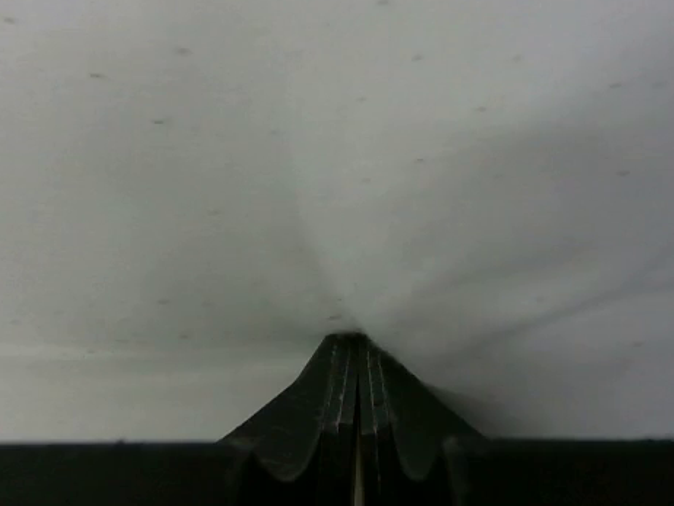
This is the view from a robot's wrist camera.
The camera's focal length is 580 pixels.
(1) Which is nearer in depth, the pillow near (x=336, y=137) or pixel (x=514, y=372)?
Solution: the pillow near (x=336, y=137)
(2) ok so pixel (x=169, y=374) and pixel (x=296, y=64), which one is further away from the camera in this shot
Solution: pixel (x=169, y=374)
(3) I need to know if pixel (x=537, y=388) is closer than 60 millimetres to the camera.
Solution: no
